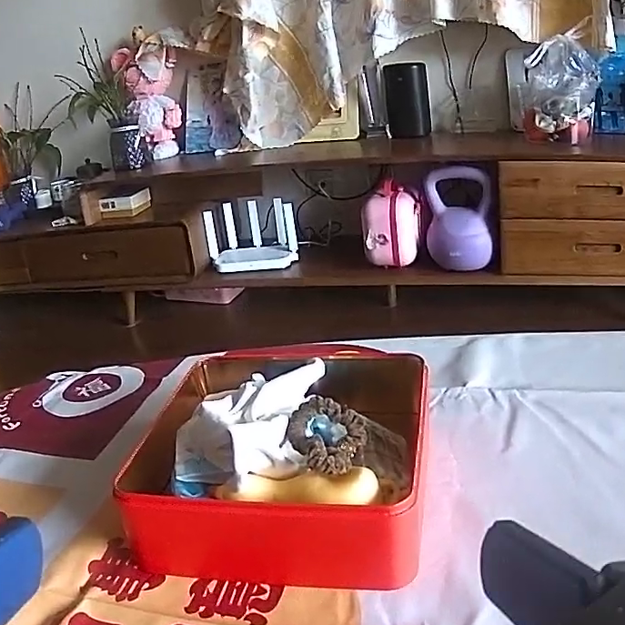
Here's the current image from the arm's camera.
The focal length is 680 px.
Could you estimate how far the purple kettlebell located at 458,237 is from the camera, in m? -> 1.619 metres.
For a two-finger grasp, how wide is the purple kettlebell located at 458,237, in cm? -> 13.9 centimetres.
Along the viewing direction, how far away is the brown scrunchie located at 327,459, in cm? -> 37.7 centimetres.
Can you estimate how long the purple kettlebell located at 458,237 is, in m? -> 0.261 metres.
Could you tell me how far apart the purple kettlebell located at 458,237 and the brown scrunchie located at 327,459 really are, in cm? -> 137.1 centimetres.
